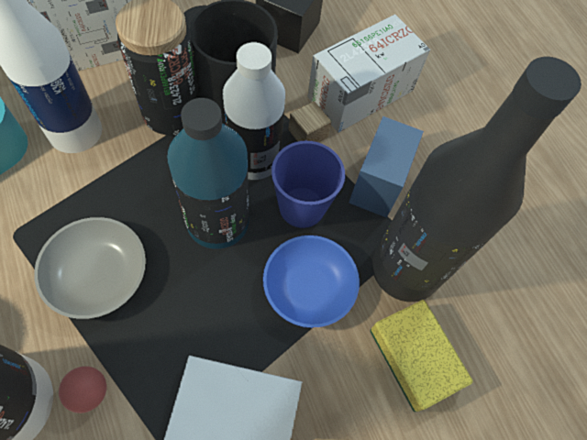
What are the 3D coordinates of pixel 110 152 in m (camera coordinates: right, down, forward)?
(-0.208, -0.076, 0.589)

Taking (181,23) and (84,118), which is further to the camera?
(84,118)

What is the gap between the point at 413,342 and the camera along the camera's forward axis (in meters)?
0.488

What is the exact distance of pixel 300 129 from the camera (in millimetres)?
585

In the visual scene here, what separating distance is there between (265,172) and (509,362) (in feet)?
1.049

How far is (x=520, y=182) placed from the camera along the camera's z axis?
35.1cm

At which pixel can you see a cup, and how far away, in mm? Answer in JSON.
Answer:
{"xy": [306, 181], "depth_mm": 571}

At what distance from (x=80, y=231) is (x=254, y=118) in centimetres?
21.5

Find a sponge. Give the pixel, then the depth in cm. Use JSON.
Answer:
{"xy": [420, 356], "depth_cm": 48.3}

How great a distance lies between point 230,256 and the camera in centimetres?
54.5

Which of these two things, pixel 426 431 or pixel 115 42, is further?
pixel 115 42

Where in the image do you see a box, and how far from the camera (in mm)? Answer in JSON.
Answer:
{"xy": [366, 71], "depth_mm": 568}

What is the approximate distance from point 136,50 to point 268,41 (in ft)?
0.521

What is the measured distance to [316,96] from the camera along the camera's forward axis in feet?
2.027

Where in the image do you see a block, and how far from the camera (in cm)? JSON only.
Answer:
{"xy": [386, 167], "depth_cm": 52.0}

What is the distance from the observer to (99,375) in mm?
460

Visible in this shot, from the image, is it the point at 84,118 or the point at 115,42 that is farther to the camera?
the point at 115,42

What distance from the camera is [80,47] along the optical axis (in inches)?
23.76

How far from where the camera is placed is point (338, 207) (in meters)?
0.578

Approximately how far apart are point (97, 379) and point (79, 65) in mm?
379

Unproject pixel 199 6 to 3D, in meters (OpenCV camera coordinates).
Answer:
(-0.121, -0.274, 0.666)
